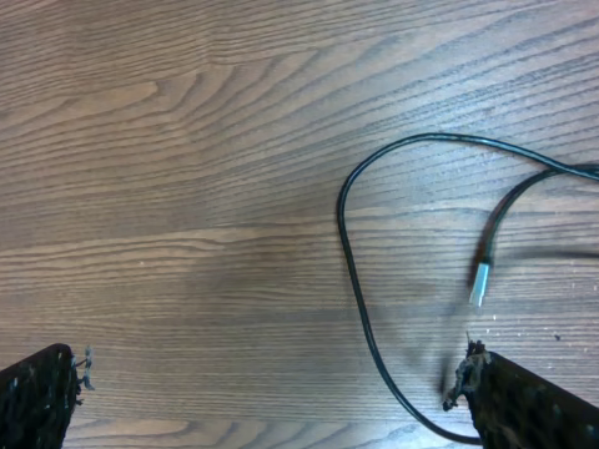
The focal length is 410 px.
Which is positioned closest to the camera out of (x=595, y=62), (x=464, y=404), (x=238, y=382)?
(x=595, y=62)

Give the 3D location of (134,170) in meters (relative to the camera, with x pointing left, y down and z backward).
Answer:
(0.137, -0.045, -0.327)

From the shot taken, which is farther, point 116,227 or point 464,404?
point 116,227

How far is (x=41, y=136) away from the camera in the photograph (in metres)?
0.340

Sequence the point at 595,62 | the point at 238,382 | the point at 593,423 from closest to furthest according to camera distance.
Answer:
the point at 593,423 → the point at 595,62 → the point at 238,382

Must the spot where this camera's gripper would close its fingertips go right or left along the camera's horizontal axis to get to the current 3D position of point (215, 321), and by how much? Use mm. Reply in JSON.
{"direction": "left", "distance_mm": 63}

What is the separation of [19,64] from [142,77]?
12.2 cm

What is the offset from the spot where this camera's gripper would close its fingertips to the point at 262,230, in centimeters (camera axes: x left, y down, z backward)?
(2.3, -3.0, -21.8)

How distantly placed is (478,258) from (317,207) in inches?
4.66

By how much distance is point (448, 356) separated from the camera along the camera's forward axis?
0.979 feet

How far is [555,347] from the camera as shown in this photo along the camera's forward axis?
11.26 inches

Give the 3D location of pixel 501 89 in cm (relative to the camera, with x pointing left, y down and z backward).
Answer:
(-13.4, -9.1, -27.8)

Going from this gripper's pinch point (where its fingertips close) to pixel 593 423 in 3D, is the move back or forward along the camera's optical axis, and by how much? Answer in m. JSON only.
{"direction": "back", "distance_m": 0.031}

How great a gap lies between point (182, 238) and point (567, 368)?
0.965ft

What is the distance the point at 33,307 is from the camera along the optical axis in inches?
14.02

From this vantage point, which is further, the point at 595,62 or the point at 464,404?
the point at 464,404

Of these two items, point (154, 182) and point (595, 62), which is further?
point (154, 182)

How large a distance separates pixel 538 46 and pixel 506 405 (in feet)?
0.882

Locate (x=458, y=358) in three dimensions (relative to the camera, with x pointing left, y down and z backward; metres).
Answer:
(-0.114, 0.097, -0.298)

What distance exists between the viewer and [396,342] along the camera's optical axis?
30.4cm

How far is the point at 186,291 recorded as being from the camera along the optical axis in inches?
12.94

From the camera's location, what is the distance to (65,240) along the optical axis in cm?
34.4

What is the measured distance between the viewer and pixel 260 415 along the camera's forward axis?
1.073 ft

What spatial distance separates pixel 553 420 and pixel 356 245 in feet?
0.765

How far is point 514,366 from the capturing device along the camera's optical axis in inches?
3.32

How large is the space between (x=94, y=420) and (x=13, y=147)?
0.843 ft

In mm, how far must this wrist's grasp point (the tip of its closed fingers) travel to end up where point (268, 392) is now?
251
